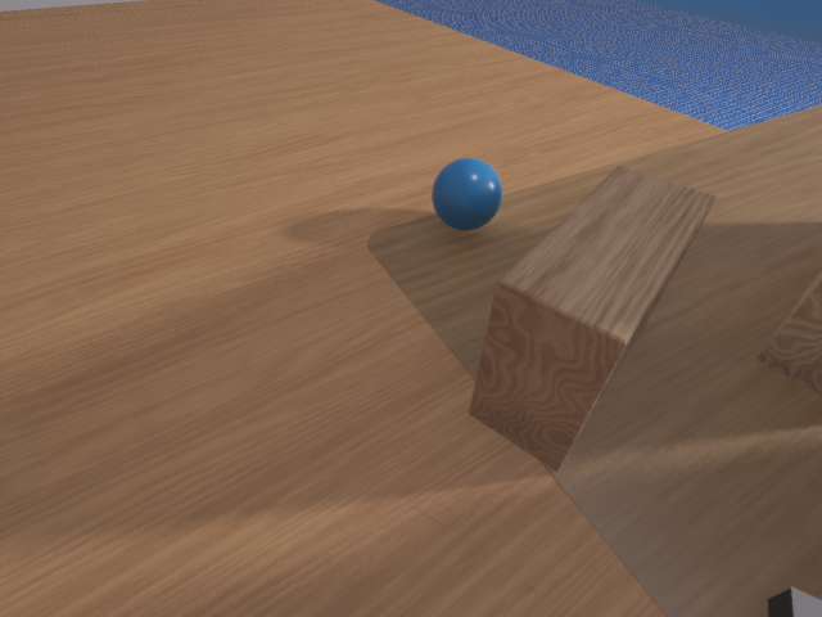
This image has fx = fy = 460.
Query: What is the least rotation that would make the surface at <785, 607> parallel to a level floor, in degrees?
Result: 90
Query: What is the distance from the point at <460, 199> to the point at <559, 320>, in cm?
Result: 14
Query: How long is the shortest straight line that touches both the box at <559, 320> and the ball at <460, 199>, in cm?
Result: 6
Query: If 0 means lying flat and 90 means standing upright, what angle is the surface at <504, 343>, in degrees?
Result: 90
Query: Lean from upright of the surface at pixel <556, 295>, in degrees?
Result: 90
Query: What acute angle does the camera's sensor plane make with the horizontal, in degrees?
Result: 46
